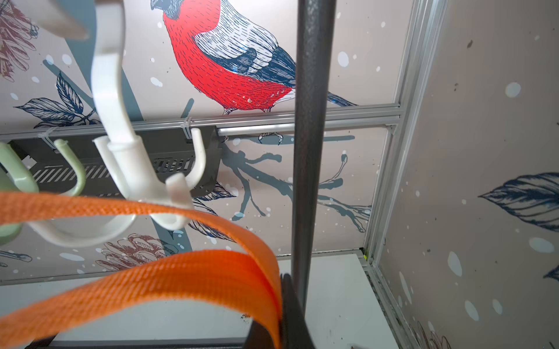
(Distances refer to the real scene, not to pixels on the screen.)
Give me the direct distance from the spot at pixel [346, 15] to the spot at pixel [414, 191].
=> about 14.2 inches
Which is at less depth: the spot at pixel [287, 74] or the spot at pixel [395, 288]?
=> the spot at pixel [287, 74]
Say the depth of the spot at pixel [414, 191].
=> about 16.8 inches
depth check: the spot at pixel [280, 298] vs the spot at pixel [316, 309], which is farther
=> the spot at pixel [316, 309]
What's the 3D distance the spot at pixel [316, 309] to the spot at pixel [280, 298]?
=> about 19.9 inches
Distance from camera: which is greater, the spot at pixel [473, 155] or the spot at pixel [346, 15]?
=> the spot at pixel [346, 15]
Estimate the distance that separates the spot at pixel [395, 288] and the spot at pixel [287, 74].
=> about 23.1 inches
